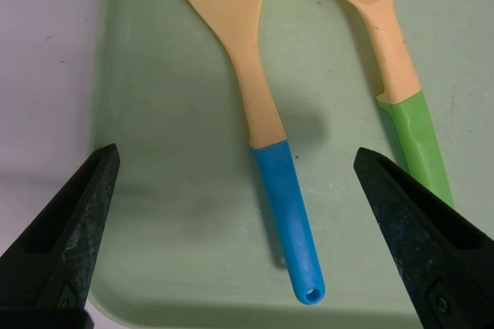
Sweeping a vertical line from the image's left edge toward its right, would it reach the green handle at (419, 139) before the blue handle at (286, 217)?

no

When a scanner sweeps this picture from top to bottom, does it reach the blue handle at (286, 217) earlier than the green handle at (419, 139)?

no

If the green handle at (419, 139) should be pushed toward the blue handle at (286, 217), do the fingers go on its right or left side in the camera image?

right

